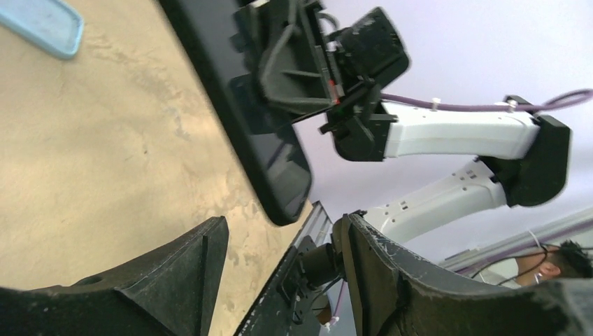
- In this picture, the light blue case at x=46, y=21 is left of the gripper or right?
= left
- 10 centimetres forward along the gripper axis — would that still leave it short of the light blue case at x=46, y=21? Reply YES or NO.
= YES
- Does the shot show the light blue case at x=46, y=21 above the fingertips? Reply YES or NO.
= YES
